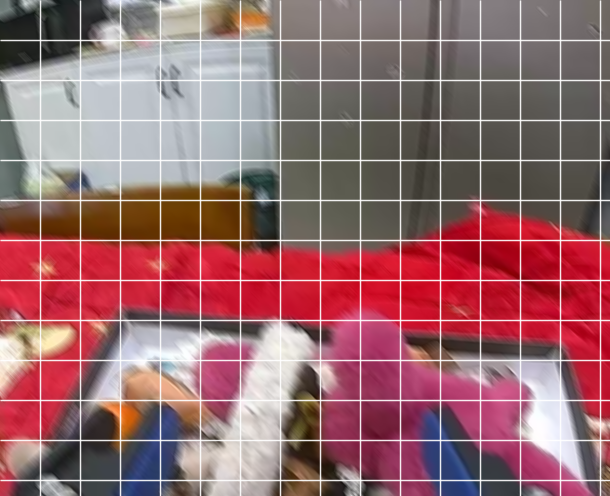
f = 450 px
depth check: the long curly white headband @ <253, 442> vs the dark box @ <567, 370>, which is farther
the dark box

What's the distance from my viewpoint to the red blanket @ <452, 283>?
around 36.9 cm

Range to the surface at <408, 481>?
around 15.6 cm

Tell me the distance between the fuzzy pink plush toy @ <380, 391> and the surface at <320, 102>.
around 103.0 cm

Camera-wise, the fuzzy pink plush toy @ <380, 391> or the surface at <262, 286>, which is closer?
the fuzzy pink plush toy @ <380, 391>

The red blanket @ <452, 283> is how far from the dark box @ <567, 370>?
around 13.9 cm

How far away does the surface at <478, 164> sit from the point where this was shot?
around 109.3 cm

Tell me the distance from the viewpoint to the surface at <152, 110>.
around 160.1 cm

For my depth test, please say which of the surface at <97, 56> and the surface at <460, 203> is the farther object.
the surface at <97, 56>

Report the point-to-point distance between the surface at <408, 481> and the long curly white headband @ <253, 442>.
around 7.1 cm

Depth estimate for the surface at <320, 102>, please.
around 109.2 cm

